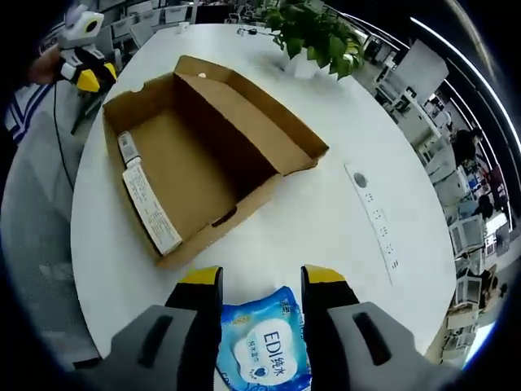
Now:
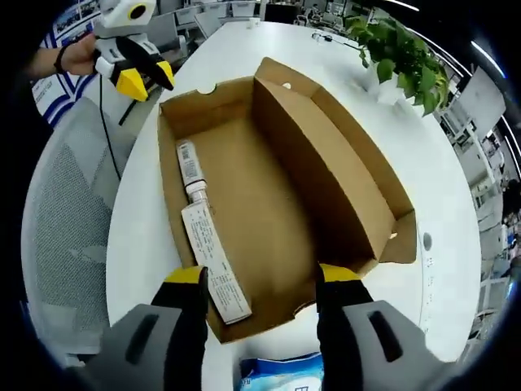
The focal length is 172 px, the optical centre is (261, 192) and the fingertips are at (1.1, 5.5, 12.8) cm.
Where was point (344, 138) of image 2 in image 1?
[255, 107]
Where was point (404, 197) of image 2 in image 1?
[316, 139]
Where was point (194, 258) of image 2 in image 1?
[132, 204]
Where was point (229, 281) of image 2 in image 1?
[160, 215]
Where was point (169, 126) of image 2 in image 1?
[111, 123]
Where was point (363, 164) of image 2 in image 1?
[273, 123]
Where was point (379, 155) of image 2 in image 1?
[287, 112]
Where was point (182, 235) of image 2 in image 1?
[123, 187]
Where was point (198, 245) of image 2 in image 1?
[135, 194]
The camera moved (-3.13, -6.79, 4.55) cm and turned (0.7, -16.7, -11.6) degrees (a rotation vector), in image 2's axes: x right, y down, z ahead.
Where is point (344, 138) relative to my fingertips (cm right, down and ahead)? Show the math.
Match in image 1: (255, 107)
Lens distortion: too large to triangulate
Depth ≈ 27.4 cm
Right of the camera ≈ 15.1 cm
Down from the camera ≈ -9.8 cm
From the fingertips = (right, down, depth) − fingertips = (15.1, -9.8, 27.4) − (1.1, 5.5, 12.8) = (14.0, -15.3, 14.6) cm
Is that point where the fingertips would close? no
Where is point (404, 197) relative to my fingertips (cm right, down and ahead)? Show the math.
Match in image 1: (316, 139)
Lens distortion: too large to triangulate
Depth ≈ 20.2 cm
Right of the camera ≈ 22.8 cm
Down from the camera ≈ 0.8 cm
From the fingertips = (right, down, depth) − fingertips = (22.8, 0.8, 20.2) − (1.1, 5.5, 12.8) = (21.7, -4.7, 7.4) cm
Is that point where the fingertips would close? no
